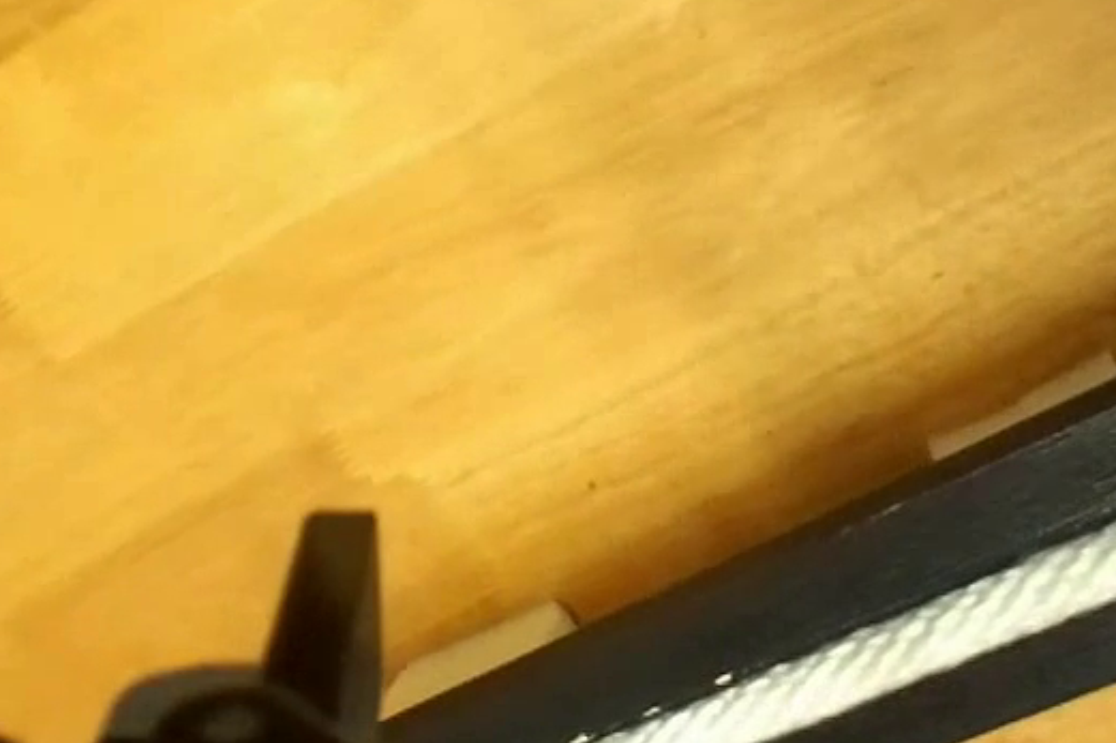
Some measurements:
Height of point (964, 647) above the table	0.060 metres
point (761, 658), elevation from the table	0.060 metres
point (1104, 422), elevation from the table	0.056 metres
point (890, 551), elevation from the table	0.058 metres
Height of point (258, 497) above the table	0.000 metres
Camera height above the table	0.387 metres
